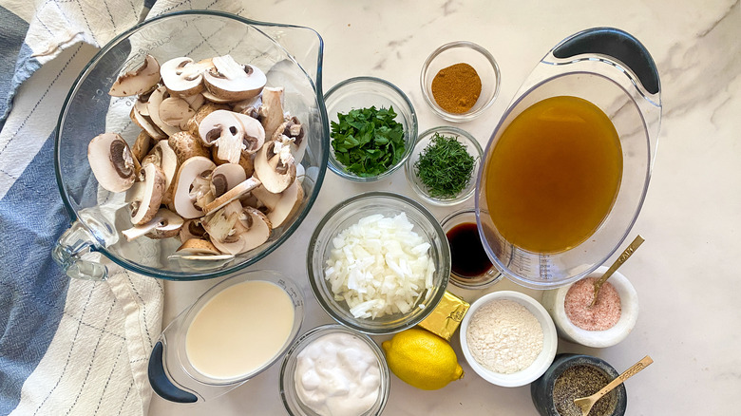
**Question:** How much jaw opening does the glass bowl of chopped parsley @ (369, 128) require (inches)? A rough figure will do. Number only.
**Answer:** 4

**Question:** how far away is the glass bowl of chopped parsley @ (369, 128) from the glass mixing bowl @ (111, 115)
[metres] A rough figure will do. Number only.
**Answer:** 0.21

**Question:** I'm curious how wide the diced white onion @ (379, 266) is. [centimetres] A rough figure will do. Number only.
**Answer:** 9

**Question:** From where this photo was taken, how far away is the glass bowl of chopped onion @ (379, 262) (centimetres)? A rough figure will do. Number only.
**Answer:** 50

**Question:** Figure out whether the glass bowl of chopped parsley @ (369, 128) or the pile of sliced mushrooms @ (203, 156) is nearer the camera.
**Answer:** pile of sliced mushrooms

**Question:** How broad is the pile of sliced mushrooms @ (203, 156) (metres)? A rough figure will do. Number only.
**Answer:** 0.16

